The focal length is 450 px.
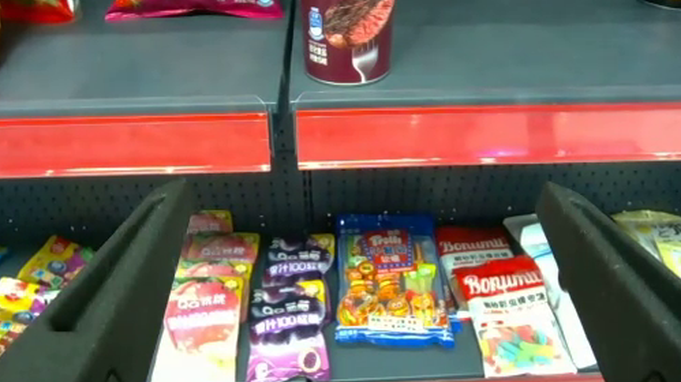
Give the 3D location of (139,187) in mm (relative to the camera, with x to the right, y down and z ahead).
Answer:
(-323, -4, 706)

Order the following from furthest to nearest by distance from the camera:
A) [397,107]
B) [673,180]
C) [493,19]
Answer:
[673,180]
[493,19]
[397,107]

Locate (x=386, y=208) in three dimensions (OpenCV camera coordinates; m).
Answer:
(0.082, 0.032, 0.760)

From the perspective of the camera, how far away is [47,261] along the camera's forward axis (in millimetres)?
712

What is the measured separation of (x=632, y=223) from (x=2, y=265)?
1090mm

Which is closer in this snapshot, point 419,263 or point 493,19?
point 493,19

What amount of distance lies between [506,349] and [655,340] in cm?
56.7

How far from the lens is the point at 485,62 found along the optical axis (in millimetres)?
347

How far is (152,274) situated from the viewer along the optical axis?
0.311 feet

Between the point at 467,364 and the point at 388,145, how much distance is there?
412mm

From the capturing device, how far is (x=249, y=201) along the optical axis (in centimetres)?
73.5

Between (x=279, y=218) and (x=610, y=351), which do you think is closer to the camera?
(x=610, y=351)

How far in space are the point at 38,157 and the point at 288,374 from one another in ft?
1.294

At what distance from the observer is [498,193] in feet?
2.482

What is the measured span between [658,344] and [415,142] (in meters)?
0.231

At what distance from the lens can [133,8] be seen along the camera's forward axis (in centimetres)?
43.1

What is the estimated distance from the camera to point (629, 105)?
30.0cm

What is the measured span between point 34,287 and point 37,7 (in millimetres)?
447

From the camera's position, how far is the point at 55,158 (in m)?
0.300

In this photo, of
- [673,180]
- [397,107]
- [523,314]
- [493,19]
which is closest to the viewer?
[397,107]

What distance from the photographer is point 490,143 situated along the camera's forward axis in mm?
304

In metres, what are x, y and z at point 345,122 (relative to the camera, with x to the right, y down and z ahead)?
(0.004, -0.045, 0.294)

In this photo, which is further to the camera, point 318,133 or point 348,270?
point 348,270
